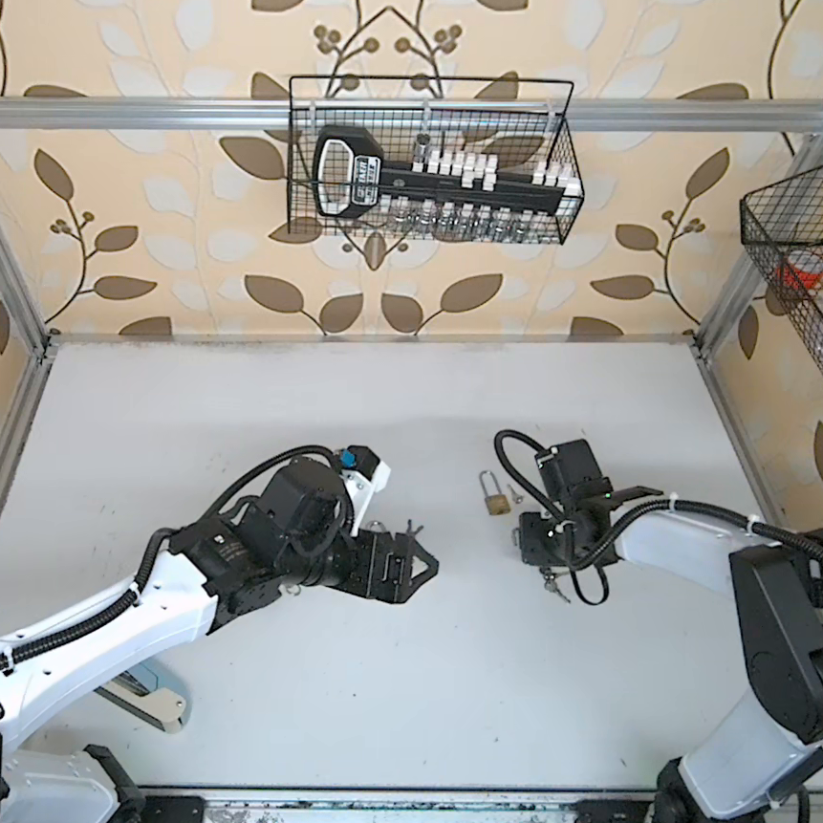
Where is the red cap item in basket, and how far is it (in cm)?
(803, 267), 88.5 cm
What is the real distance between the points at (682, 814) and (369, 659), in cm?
36.6
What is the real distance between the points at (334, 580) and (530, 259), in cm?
69.1
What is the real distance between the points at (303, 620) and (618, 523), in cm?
44.2
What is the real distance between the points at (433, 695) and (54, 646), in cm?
52.9
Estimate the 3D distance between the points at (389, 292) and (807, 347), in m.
0.606
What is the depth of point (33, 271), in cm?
117.2
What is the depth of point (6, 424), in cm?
118.0
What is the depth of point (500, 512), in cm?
100.9
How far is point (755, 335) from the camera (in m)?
1.152
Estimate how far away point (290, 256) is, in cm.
113.3
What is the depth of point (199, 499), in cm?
70.6
